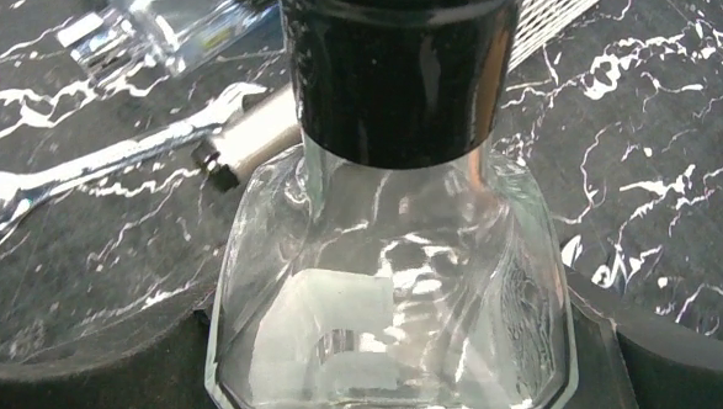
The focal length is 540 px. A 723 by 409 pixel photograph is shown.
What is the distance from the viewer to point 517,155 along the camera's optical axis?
34.2cm

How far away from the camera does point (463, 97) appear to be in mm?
75

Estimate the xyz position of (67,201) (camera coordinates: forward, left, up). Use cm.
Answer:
(30.4, 16.0, 0.2)

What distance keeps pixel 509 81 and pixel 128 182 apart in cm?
24.7

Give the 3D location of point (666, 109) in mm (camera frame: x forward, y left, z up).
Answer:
(368, -222, 69)

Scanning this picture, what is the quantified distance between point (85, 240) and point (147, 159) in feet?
0.179

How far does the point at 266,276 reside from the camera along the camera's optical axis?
9.6cm

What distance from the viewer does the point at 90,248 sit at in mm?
298

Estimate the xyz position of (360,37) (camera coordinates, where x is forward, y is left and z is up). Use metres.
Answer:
(0.067, 0.000, 0.021)

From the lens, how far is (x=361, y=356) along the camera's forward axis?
0.083 meters

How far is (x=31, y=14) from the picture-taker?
0.334m

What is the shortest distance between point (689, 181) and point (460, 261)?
338mm

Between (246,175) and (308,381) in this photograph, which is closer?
(308,381)

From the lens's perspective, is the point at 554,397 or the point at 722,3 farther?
the point at 722,3

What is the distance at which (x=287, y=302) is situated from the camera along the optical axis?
0.296 ft

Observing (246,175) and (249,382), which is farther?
(246,175)

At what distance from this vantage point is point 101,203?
0.305 metres

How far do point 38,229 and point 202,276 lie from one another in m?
0.090

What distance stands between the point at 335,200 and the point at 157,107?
0.269 m

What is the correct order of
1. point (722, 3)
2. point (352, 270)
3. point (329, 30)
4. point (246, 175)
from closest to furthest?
point (329, 30) → point (352, 270) → point (246, 175) → point (722, 3)

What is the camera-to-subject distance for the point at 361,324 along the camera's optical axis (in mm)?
85

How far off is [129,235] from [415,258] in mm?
253

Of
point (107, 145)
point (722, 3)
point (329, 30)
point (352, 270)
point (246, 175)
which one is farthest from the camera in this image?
point (722, 3)
